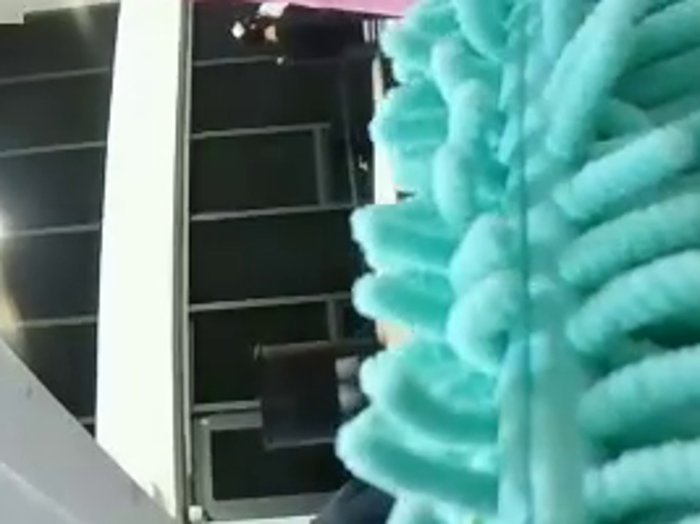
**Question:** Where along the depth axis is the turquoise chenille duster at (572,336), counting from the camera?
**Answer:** Roughly 0.11 m.

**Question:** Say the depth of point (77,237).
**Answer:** Roughly 6.14 m.

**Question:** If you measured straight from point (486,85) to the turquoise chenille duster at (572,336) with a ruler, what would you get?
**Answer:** Roughly 0.04 m.

